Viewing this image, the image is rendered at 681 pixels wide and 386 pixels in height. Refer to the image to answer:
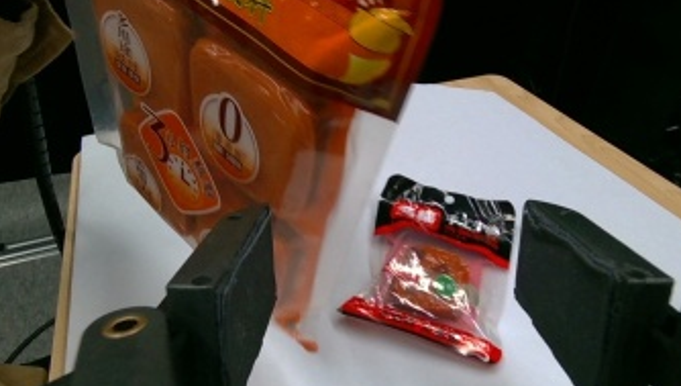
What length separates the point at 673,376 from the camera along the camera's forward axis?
0.06m

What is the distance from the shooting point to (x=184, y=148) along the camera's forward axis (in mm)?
189

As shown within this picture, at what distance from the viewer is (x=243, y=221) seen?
0.10 metres

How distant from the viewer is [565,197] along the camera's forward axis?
42.0 cm

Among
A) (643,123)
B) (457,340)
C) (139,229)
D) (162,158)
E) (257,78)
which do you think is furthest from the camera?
(643,123)

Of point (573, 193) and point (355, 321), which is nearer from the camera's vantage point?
point (355, 321)

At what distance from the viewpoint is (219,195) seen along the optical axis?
0.18 m

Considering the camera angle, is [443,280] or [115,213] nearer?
[443,280]

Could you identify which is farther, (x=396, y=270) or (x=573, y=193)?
(x=573, y=193)

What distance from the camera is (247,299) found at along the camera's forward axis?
0.271 feet

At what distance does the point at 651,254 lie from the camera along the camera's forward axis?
35.9 cm

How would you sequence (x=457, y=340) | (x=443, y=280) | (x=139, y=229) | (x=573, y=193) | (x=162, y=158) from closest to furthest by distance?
1. (x=162, y=158)
2. (x=457, y=340)
3. (x=443, y=280)
4. (x=139, y=229)
5. (x=573, y=193)

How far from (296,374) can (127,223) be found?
20.9cm

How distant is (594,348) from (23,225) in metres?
1.55

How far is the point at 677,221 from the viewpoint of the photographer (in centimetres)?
39.2

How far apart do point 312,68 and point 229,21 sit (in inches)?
1.47

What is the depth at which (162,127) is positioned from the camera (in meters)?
0.20

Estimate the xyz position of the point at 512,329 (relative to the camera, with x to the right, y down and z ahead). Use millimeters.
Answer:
(121, 96, 302)

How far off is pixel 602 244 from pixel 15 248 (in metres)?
1.45

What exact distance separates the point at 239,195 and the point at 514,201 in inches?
12.41

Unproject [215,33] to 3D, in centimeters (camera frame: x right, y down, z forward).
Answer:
(-4.2, -5.4, 15.2)

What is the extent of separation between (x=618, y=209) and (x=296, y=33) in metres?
0.39

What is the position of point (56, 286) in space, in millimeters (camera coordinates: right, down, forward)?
(-711, 235, 1130)
